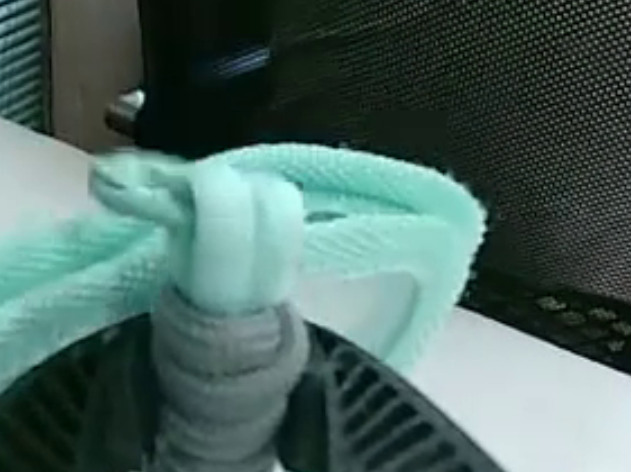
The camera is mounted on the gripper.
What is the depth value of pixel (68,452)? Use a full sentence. By my estimate, pixel (68,452) is 4.2in from the camera.
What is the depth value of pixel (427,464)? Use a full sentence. By my estimate, pixel (427,464) is 4.3in from the camera.
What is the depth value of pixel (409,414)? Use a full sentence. By my estimate, pixel (409,414) is 4.6in from the camera.
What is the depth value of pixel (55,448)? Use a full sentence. By my estimate, pixel (55,448) is 4.2in from the camera.
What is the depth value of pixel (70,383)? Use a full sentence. By my estimate, pixel (70,383) is 4.6in from the camera.
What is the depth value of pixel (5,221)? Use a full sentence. By my estimate, pixel (5,221) is 18.0in from the camera.
